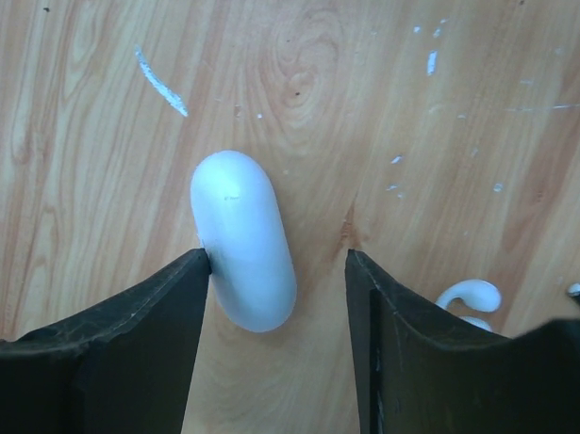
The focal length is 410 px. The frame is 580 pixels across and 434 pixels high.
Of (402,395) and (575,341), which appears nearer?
(575,341)

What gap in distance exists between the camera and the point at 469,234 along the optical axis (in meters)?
0.16

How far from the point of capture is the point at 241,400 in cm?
18.2

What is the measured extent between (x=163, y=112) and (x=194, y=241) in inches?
2.17

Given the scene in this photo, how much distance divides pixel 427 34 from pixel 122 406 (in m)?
0.15

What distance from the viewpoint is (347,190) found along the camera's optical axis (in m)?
0.16

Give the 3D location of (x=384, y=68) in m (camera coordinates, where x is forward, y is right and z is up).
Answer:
(0.154, 0.036, 0.057)

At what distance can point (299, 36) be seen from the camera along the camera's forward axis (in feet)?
0.51

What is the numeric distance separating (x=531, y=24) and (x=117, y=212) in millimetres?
178

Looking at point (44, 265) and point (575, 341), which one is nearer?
point (575, 341)

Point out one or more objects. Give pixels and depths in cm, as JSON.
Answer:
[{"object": "white earbud", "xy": [470, 297], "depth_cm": 15.6}, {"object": "white charging case", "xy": [241, 240], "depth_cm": 13.9}, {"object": "bench", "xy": [34, 104], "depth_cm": 17.1}]

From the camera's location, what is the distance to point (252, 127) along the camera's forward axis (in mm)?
162

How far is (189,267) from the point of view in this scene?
0.13 m

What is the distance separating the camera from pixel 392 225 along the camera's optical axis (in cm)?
16.2

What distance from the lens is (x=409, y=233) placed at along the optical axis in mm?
162

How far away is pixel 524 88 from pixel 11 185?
215 millimetres

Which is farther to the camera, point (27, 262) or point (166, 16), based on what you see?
point (27, 262)

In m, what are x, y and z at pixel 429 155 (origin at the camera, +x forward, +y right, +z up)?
(0.157, 0.054, 0.024)
